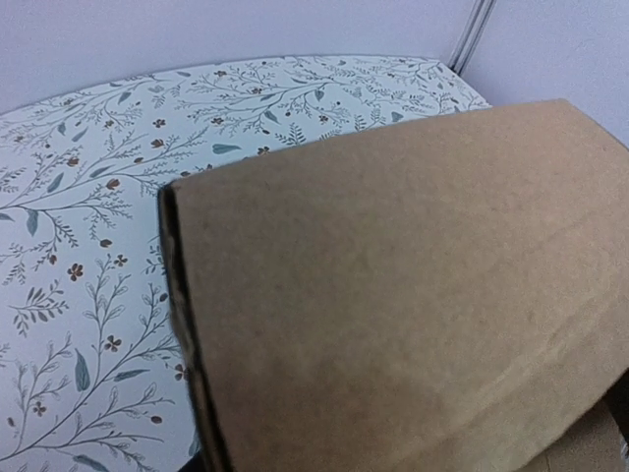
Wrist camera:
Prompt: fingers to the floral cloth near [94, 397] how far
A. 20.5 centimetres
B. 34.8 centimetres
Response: A

